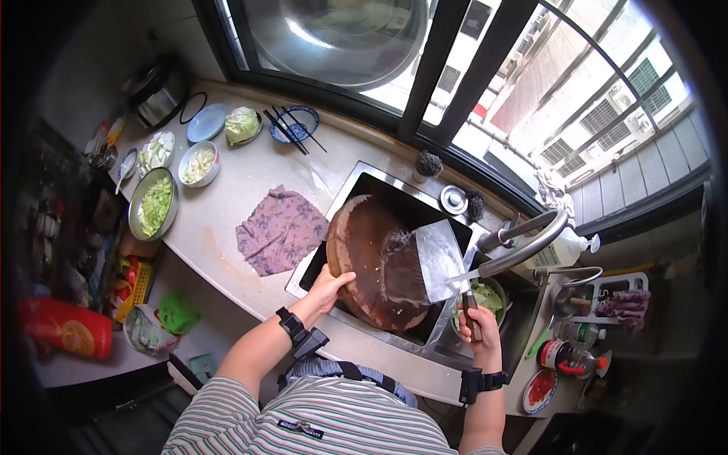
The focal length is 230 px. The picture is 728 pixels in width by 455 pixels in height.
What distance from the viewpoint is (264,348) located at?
1.077 feet

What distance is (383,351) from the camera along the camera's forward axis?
1.734ft

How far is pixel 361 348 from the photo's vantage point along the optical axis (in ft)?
1.746

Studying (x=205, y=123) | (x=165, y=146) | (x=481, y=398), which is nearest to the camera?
(x=481, y=398)

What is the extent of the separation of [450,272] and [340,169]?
1.318 ft

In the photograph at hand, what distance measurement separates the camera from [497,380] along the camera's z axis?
0.324 m

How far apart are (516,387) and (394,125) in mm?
896

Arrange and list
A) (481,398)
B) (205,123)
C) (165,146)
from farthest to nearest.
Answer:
1. (205,123)
2. (165,146)
3. (481,398)

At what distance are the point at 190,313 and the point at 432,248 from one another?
1.602 meters

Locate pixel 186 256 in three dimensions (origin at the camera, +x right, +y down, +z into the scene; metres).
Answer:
(-0.523, 0.064, 0.542)

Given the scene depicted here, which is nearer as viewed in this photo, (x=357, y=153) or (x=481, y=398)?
(x=481, y=398)

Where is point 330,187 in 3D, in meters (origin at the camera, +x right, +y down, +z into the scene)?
(-0.092, -0.131, 0.632)

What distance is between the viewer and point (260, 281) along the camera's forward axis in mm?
550

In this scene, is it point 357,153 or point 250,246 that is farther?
point 357,153

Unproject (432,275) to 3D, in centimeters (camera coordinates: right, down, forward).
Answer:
(14.6, 8.5, 47.5)

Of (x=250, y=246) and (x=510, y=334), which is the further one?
(x=510, y=334)

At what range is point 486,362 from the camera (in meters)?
0.349

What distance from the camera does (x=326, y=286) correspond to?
0.444m

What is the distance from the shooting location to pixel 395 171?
652mm

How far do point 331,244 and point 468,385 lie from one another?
0.403m

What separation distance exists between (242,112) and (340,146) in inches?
12.54

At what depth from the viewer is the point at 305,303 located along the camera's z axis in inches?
16.70

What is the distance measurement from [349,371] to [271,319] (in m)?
0.196
